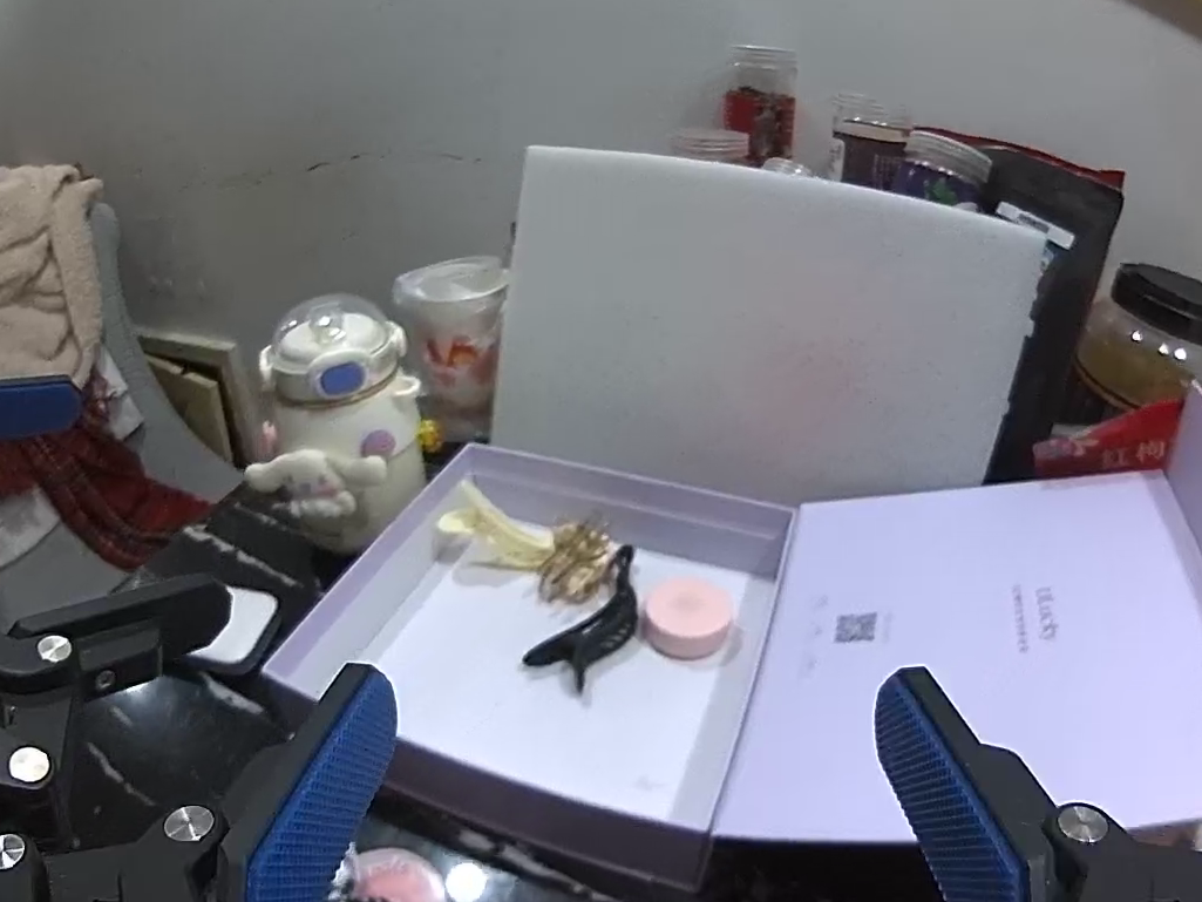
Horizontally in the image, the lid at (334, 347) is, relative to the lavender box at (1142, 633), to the left.
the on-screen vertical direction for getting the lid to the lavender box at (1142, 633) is down
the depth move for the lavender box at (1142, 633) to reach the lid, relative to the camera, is farther
